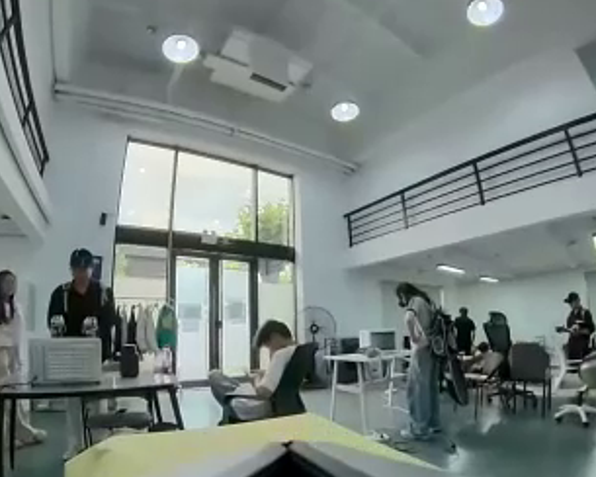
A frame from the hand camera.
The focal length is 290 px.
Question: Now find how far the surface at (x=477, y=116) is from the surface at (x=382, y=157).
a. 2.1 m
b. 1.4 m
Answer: a

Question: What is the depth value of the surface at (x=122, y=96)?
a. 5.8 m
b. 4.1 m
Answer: b

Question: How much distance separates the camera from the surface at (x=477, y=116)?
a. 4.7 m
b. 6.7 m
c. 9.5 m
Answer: a

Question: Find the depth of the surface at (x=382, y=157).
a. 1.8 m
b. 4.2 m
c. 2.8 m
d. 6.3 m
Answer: d

